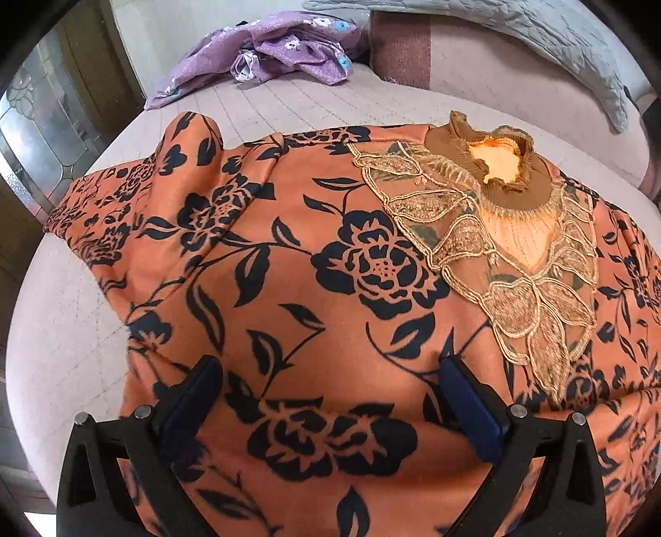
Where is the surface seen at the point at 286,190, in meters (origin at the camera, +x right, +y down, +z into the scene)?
(-0.029, -0.065, 0.165)

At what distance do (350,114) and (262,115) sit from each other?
10.2cm

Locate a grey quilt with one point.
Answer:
(537, 29)

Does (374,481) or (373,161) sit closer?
(374,481)

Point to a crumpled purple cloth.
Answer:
[281, 49]

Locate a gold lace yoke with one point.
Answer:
(508, 264)

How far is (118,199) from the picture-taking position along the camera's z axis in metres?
0.20

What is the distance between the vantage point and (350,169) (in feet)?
0.57

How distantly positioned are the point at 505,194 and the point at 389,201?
9.9cm

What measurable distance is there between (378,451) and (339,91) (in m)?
0.38

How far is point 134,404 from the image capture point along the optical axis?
0.09 m

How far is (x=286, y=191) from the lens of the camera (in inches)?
6.49

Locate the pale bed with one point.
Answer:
(70, 330)

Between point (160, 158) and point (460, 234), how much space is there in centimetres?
22.2

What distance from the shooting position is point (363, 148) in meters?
0.19

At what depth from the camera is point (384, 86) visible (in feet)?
0.96

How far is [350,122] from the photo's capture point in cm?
22.4

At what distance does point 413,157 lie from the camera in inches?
6.94

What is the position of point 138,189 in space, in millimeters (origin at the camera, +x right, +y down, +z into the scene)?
(-200, -99, 196)

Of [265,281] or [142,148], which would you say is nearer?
[265,281]

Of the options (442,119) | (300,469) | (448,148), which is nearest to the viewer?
(300,469)
